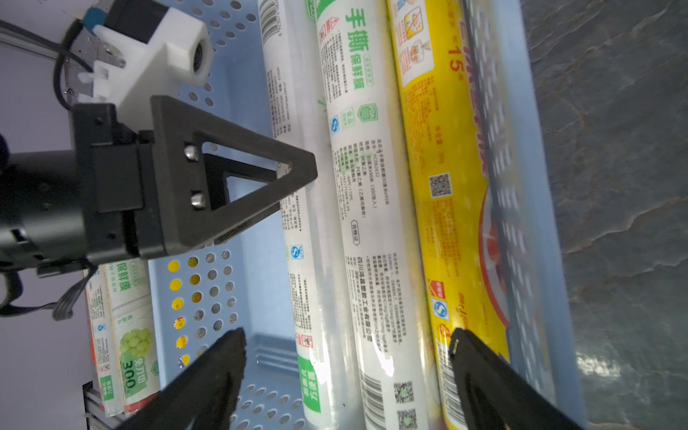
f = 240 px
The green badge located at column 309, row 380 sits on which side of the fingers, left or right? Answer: left
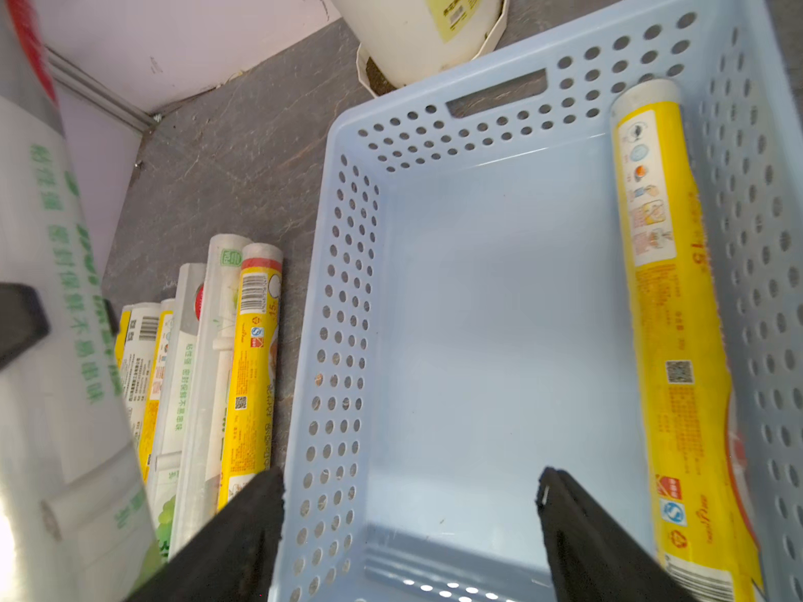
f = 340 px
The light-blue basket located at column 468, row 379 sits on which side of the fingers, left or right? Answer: right
